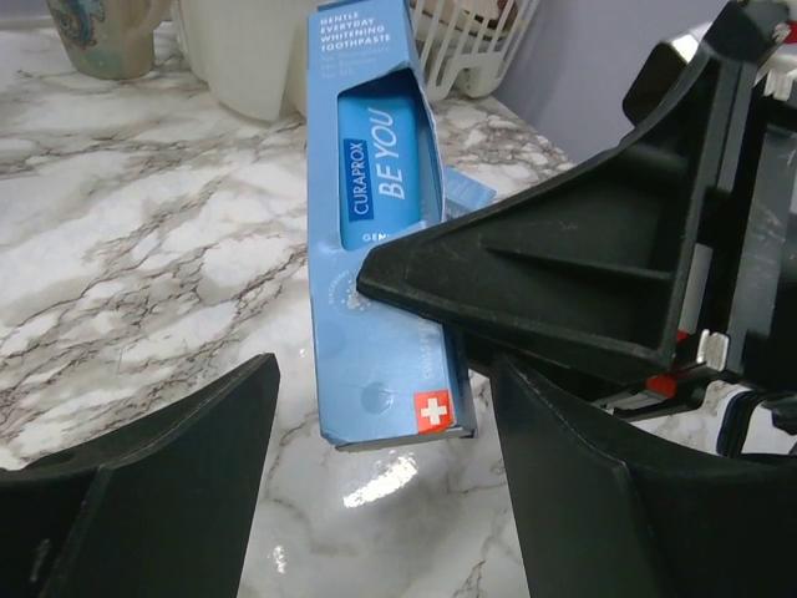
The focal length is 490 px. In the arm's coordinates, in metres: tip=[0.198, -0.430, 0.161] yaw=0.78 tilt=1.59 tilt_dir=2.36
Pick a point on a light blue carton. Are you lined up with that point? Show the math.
Light blue carton: at (391, 373)
Spot straight below the gripper: (380, 366)
Error right in the image ≈ 0.001 m
Error up in the image ≈ -0.011 m
Image right, in the arm's axes = (cos(yaw), sin(yaw)) = (cos(0.78), sin(0.78)) = (0.711, 0.703)
Image up, in the arm's axes = (-sin(yaw), cos(yaw)) = (-0.703, 0.711)
Move = error right × image right + error up × image up = 0.001 × (0.711, 0.703) + (-0.011) × (-0.703, 0.711) = (0.008, -0.007) m
Goal = tip + move = (0.198, -0.430) + (0.008, -0.007) = (0.206, -0.437) m
Length of the move = √(0.008² + (-0.007)²) = 0.011 m
Lined up (within 0.02 m)? 0.011 < 0.02, so yes
